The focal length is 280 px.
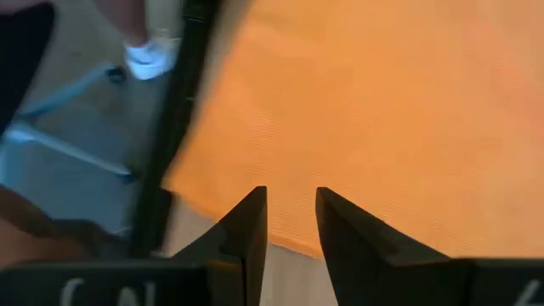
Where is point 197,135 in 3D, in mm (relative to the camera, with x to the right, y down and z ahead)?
(-52, -13, 191)

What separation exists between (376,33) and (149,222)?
0.22 meters

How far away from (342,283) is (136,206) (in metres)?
0.15

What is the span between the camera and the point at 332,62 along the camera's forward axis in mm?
214

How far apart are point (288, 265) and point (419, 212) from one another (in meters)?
0.10

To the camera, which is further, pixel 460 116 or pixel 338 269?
pixel 460 116

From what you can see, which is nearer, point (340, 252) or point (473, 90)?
point (340, 252)

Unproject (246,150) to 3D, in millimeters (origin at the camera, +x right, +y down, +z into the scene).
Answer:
(-18, -3, 193)

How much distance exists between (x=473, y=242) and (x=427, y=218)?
1.52 inches

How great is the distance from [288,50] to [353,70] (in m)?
0.05

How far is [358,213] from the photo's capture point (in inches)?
3.04

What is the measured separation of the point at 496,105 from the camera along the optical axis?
0.732ft

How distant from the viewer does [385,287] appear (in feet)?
0.19

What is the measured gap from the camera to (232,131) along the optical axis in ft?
0.64

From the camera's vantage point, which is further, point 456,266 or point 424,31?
point 424,31

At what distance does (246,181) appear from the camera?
18.8 cm

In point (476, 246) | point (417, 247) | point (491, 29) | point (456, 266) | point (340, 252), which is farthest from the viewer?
point (491, 29)

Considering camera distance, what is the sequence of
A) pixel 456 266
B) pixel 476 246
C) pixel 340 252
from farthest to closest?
1. pixel 476 246
2. pixel 340 252
3. pixel 456 266

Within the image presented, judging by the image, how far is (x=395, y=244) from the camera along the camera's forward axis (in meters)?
0.06

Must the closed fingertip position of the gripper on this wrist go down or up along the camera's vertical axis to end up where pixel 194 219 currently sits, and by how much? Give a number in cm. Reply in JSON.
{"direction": "down", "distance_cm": 2.5}

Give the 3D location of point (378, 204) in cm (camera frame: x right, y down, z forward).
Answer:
(7.5, 3.6, 19.5)

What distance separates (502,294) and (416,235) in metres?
0.18

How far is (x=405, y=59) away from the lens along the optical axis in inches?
8.73

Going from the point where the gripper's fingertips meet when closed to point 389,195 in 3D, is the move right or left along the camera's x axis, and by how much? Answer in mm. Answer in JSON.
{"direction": "right", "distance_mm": 74}

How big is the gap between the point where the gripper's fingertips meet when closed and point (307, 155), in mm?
90

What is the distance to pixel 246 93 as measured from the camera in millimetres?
201

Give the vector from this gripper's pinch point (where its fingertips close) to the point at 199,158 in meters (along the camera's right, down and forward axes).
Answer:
(-0.060, -0.015, 0.079)
